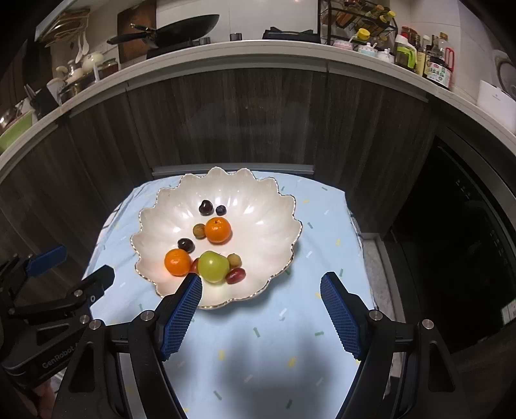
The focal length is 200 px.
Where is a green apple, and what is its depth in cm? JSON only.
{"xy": [213, 267], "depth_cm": 27.9}
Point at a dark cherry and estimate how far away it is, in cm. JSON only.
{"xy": [185, 243], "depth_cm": 32.9}
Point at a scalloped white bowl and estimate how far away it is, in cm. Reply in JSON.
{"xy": [266, 228], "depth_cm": 37.1}
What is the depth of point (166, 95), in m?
0.446
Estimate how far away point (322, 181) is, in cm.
66.9
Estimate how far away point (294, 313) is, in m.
0.271
